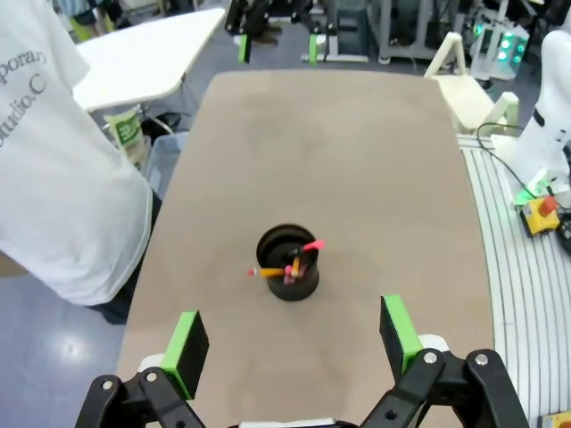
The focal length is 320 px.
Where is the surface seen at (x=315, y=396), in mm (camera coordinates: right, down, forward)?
(39, 249, 414)

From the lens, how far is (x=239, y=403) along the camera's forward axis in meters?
0.416

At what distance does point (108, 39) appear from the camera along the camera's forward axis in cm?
112.4

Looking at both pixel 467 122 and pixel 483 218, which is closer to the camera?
pixel 483 218

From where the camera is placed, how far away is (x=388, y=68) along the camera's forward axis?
7.380 ft

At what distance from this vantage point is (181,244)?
22.02 inches

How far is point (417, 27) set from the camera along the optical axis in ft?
6.693

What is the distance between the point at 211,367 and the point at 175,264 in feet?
0.629

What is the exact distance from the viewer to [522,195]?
2.231 feet

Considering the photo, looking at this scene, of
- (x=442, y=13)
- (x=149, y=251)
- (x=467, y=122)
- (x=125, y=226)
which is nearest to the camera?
(x=149, y=251)

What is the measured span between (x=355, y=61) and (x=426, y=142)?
81.48 inches

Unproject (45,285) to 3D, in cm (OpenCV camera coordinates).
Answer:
(-149.8, 40.0, 158.3)

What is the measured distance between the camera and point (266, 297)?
0.497 m

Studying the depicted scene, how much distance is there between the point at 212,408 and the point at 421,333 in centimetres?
33.3

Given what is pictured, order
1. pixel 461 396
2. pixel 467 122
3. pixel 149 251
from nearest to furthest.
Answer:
pixel 461 396
pixel 149 251
pixel 467 122

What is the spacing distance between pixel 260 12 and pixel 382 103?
418mm

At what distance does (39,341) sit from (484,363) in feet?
6.934

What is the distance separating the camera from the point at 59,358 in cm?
135.1

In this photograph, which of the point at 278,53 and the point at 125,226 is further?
the point at 278,53

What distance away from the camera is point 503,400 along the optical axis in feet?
0.245

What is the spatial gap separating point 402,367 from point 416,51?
2.642m

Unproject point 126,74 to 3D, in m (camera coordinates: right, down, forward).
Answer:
(-0.535, -0.486, 0.904)

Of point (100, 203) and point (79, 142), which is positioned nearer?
point (79, 142)
